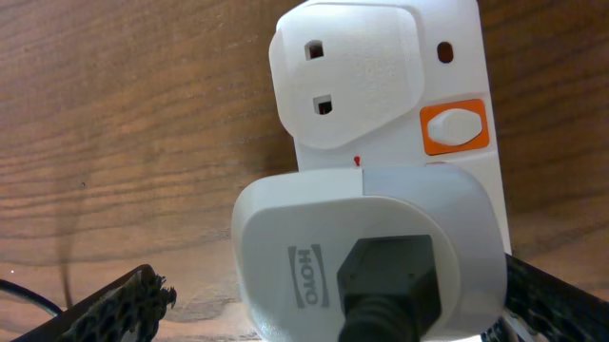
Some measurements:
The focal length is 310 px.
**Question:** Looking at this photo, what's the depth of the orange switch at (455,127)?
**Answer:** The range from the camera to the orange switch at (455,127) is 97 millimetres.

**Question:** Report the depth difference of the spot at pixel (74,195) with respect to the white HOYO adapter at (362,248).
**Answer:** The spot at pixel (74,195) is more remote from the camera than the white HOYO adapter at (362,248) by 109 millimetres.

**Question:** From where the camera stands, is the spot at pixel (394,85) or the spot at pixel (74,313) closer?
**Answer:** Between the spot at pixel (394,85) and the spot at pixel (74,313), the one closer to the camera is the spot at pixel (74,313).

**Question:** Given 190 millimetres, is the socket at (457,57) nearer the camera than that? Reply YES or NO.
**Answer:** YES

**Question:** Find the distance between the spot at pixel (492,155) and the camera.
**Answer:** In this image, the depth of the spot at pixel (492,155) is roughly 98 millimetres.

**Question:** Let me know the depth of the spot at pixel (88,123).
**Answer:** From the lens, the spot at pixel (88,123) is about 167 millimetres away.

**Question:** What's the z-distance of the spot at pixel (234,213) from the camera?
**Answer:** Looking through the camera, the spot at pixel (234,213) is about 88 millimetres away.

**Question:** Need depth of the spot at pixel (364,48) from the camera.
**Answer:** Along the camera's viewing axis, the spot at pixel (364,48) is 96 millimetres out.

